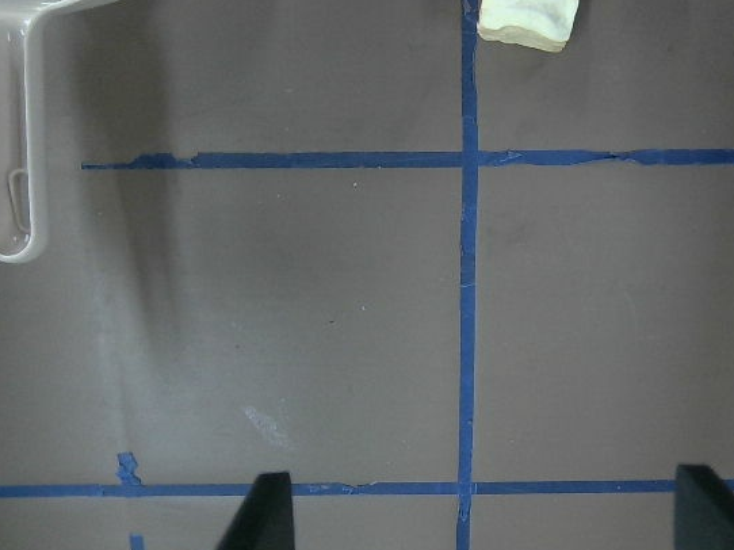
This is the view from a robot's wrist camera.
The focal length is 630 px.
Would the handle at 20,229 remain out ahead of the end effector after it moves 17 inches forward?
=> nope
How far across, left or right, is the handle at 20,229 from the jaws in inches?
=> 10 inches to the left
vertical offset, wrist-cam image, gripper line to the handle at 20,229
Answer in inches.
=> 2 inches up
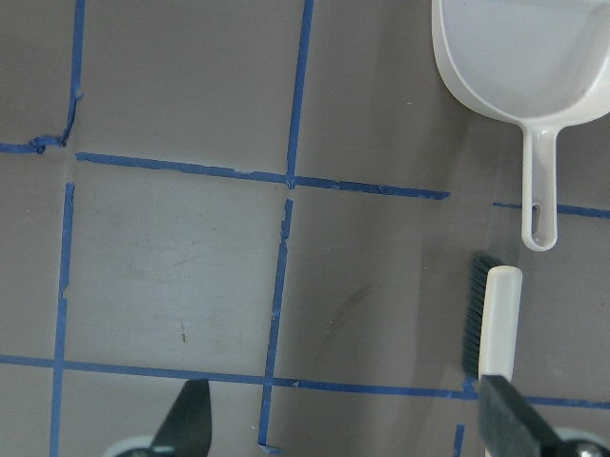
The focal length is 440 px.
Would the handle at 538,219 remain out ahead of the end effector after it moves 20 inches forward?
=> nope
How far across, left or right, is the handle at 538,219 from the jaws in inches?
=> 8 inches to the right
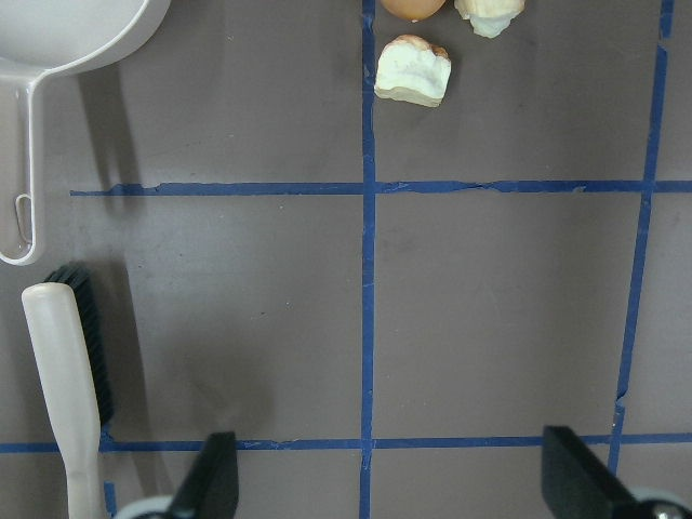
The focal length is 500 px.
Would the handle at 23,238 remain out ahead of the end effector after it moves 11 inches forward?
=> nope
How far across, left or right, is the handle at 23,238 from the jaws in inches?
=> 9 inches to the left
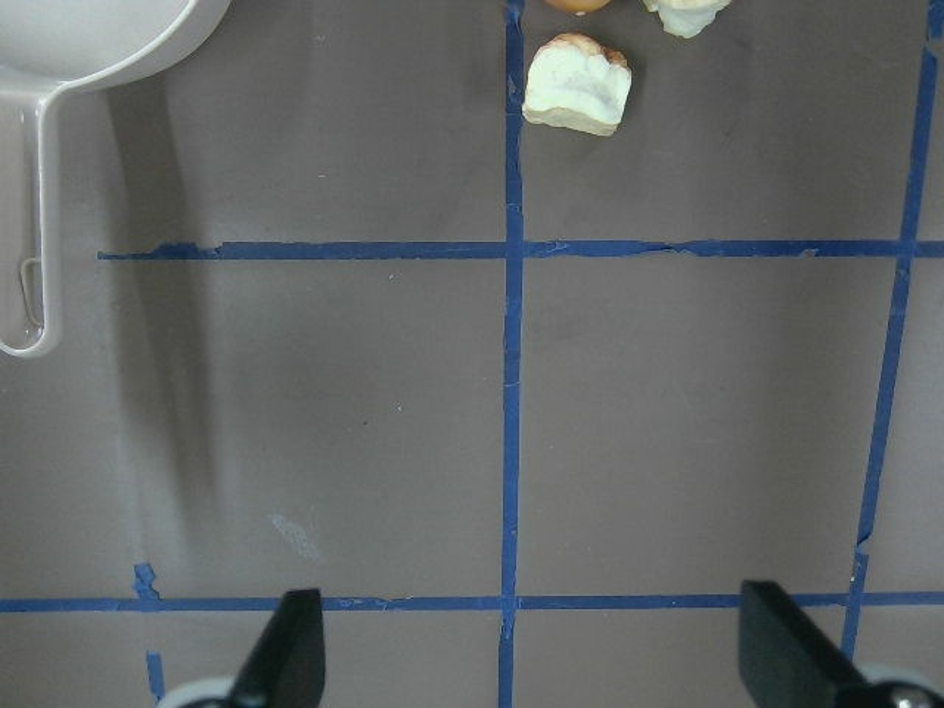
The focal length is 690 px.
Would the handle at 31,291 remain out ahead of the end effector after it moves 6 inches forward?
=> yep
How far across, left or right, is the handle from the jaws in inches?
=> 9 inches to the left
